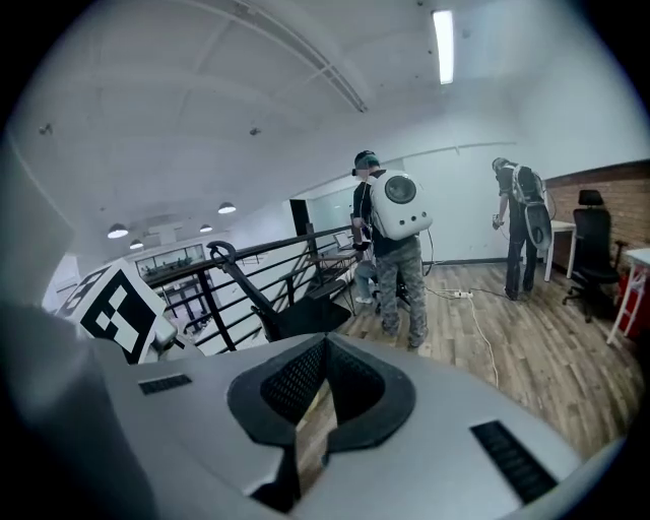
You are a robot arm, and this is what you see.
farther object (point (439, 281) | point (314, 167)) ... point (314, 167)
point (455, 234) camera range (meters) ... 2.41
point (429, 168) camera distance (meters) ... 2.37
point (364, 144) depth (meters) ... 2.84
